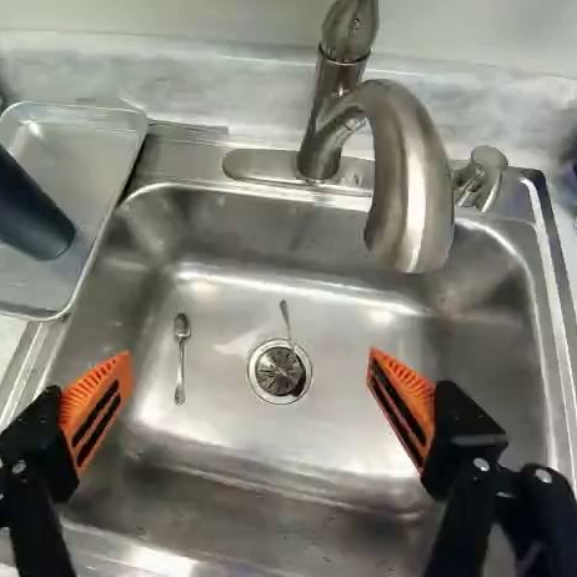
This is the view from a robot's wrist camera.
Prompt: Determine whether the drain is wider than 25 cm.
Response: nope

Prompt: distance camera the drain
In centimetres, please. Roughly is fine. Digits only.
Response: 55

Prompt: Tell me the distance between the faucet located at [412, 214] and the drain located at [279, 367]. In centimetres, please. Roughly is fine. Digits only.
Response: 42

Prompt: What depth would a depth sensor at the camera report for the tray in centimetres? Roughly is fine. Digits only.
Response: 46

